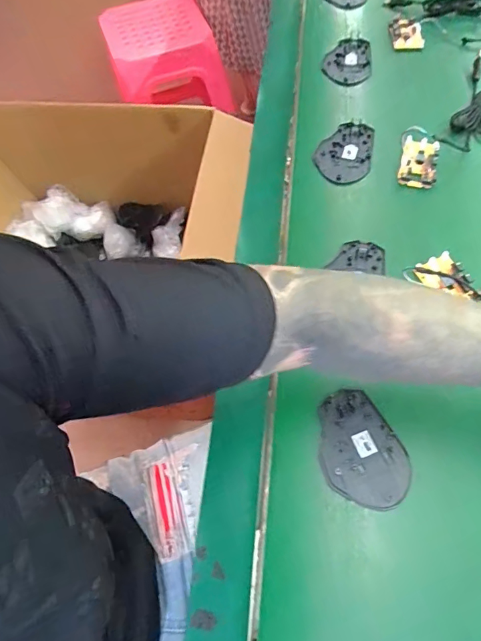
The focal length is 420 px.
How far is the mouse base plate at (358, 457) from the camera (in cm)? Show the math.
Opposite edges: (323, 400), (397, 506)
True span ≈ 11.8 cm
Span in the image = sqrt((397 - 323)^2 + (506 - 400)^2) = 129 px
Distance = focal length * true span / span in the image = 420 * 11.8 / 129 = 38.4 cm
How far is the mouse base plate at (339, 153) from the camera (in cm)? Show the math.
Opposite edges: (343, 123), (343, 186)
True span ≈ 8.3 cm
Span in the image = 186 - 123 = 63 px
Distance = focal length * true span / span in the image = 420 * 8.3 / 63 = 55.3 cm
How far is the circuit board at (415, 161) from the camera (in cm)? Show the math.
Opposite edges: (424, 136), (415, 189)
True span ≈ 6.9 cm
Span in the image = sqrt((424 - 415)^2 + (189 - 136)^2) = 54 px
Distance = focal length * true span / span in the image = 420 * 6.9 / 54 = 53.7 cm
